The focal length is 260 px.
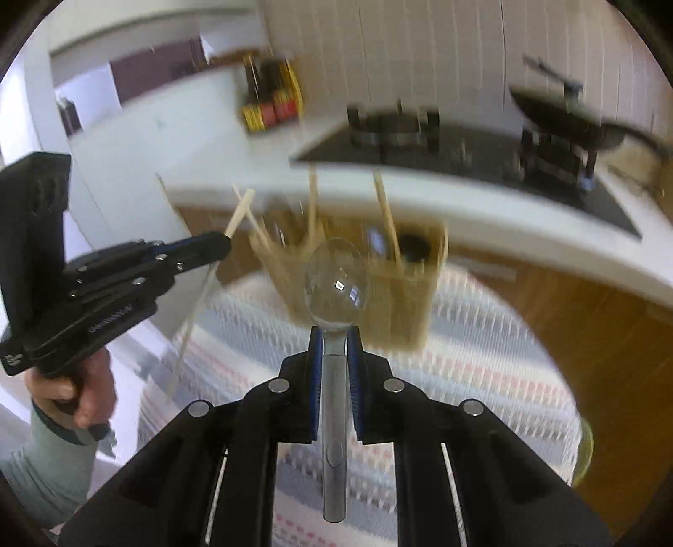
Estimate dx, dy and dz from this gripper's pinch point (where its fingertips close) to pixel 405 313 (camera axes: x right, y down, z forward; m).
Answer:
(0.072, 0.005, 0.132)

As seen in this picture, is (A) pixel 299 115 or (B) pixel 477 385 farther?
(A) pixel 299 115

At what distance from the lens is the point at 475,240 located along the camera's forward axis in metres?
0.32

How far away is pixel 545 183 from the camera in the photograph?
357mm

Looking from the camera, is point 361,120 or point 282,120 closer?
point 361,120

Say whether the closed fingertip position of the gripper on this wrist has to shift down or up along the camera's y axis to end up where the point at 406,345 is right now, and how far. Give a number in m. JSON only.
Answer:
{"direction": "down", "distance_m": 0.053}

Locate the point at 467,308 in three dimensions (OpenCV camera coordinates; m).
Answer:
(0.185, 0.049, 0.326)

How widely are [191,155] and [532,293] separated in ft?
2.89

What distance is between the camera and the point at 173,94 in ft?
1.52

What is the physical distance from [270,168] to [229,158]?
0.20 m

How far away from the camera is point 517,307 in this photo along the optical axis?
39.0 centimetres

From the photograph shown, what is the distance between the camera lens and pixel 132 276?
119 mm

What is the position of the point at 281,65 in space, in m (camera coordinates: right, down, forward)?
(-0.183, -0.703, 0.652)

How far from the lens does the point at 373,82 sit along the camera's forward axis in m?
0.68

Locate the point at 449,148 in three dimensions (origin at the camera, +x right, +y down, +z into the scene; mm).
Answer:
(244, -268, 470)

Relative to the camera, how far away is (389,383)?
0.08 metres

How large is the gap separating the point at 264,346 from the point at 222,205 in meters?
0.32

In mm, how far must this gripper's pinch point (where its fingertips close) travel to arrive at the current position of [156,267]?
118

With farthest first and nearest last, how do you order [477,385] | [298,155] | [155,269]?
[298,155] → [477,385] → [155,269]

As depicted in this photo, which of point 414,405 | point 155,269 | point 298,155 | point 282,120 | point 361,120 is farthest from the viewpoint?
point 282,120

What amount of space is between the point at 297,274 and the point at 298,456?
20.8 cm

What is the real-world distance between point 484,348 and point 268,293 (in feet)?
1.08

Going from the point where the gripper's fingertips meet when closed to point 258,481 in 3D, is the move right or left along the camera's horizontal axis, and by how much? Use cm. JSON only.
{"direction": "left", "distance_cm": 1.8}

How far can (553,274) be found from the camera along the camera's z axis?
30.9cm

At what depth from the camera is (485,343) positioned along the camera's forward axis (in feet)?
0.94

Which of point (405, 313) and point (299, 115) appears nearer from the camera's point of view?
point (405, 313)

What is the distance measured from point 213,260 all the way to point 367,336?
0.21 meters
